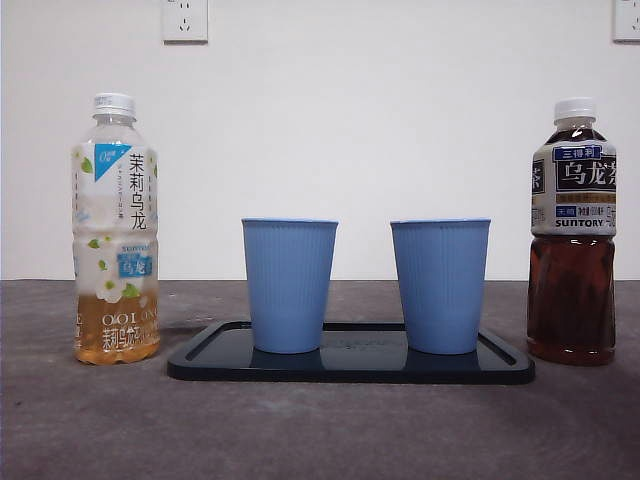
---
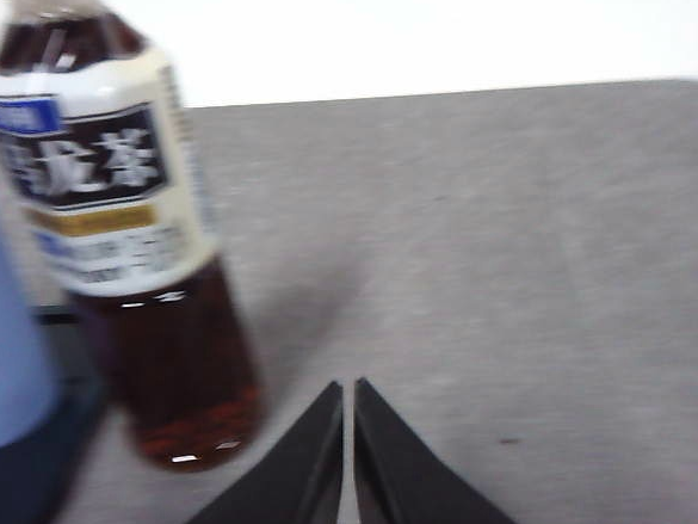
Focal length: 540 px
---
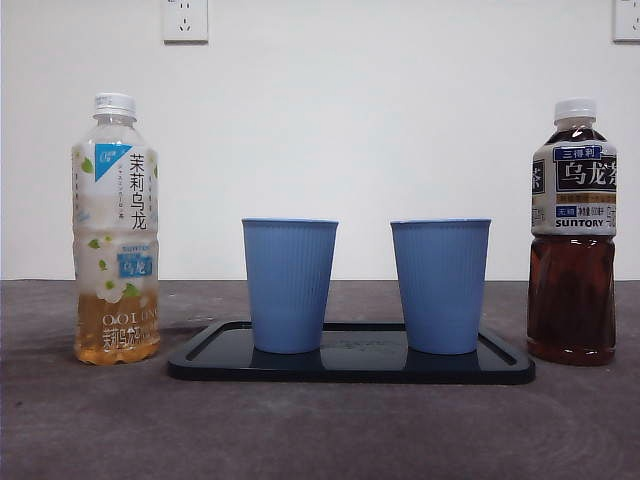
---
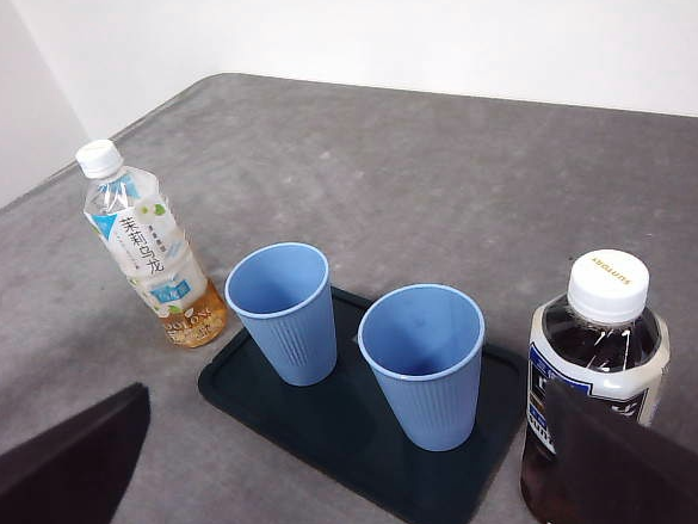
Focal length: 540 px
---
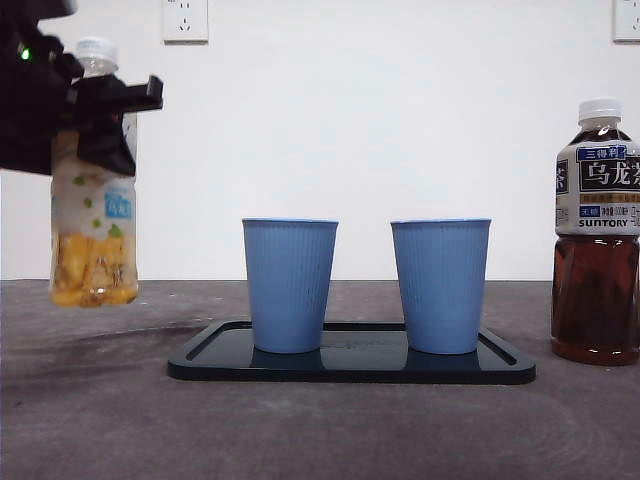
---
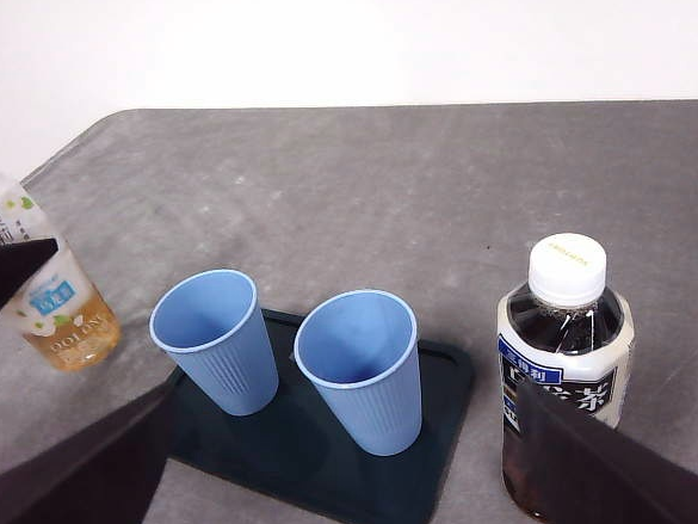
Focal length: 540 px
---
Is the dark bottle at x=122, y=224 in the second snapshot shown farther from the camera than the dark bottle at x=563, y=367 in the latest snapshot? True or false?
False.
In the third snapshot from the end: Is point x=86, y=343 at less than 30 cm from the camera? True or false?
False.
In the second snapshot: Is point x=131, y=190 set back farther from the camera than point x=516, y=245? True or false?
False.
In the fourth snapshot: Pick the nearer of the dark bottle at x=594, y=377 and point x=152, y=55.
The dark bottle at x=594, y=377.
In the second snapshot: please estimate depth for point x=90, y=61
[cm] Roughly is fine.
15 cm.
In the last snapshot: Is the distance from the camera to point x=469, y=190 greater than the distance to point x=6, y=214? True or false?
True.
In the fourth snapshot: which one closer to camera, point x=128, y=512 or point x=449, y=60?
Point x=128, y=512.
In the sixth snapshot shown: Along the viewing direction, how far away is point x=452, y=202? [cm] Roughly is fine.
60 cm.
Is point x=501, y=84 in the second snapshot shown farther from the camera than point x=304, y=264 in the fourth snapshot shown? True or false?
True.
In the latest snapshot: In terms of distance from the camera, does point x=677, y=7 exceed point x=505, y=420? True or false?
True.
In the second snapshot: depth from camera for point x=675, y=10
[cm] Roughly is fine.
62 cm.
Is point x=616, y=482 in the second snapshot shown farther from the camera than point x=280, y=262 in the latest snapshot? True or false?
False.
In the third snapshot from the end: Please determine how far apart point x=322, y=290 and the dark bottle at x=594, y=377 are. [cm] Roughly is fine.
21 cm.
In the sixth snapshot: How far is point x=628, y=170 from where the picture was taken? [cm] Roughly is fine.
58 cm.
